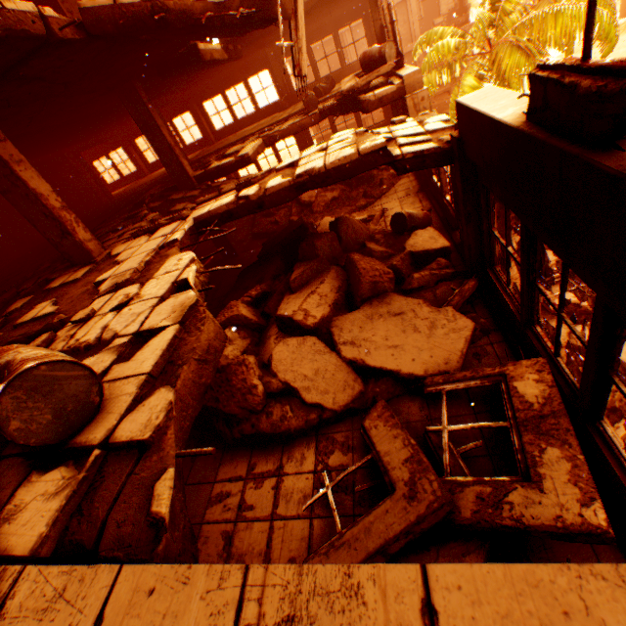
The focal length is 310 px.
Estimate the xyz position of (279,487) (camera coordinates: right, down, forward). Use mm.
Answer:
(-472, 2440, 4375)

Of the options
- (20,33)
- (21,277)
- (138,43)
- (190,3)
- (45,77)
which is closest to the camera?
(20,33)

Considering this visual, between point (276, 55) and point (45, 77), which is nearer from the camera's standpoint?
point (45, 77)

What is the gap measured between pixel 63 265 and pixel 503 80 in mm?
18305

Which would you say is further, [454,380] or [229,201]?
[229,201]

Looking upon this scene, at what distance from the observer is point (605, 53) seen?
39.7 ft

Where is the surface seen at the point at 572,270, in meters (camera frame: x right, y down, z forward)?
(2.20, -0.36, 2.65)

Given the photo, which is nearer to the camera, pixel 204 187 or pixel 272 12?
pixel 272 12

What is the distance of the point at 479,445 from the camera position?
3.68 meters

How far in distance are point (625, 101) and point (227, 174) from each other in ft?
32.8

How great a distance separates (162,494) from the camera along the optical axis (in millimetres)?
1479

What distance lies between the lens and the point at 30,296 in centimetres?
578

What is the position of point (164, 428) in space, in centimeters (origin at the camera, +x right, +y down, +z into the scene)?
(-90, 71, 190)

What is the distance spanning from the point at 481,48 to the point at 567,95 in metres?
17.0

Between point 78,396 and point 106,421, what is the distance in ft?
0.79

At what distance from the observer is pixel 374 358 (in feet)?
16.0

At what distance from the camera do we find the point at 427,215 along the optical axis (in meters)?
7.72

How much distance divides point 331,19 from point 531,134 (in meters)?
17.2

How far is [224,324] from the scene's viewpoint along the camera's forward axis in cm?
573

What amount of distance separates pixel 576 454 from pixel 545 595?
2909 mm

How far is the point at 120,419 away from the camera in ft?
6.77

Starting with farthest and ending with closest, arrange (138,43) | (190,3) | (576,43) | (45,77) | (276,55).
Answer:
(576,43)
(276,55)
(138,43)
(45,77)
(190,3)

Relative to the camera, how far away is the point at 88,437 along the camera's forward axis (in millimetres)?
2025
